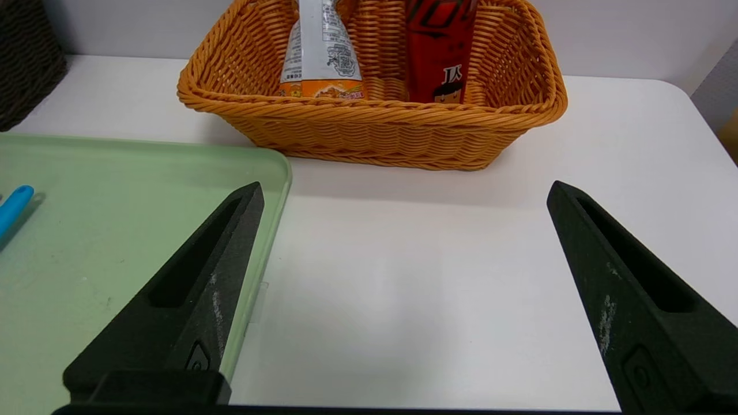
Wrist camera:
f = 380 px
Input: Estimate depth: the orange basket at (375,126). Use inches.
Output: 11.1 in, roughly.
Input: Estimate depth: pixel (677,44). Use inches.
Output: 15.5 in, roughly.
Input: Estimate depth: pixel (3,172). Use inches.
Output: 13.5 in, roughly.
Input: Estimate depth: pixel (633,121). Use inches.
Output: 15.2 in, roughly.
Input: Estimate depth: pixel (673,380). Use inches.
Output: 2.7 in, roughly.
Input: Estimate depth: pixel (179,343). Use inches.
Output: 2.7 in, roughly.
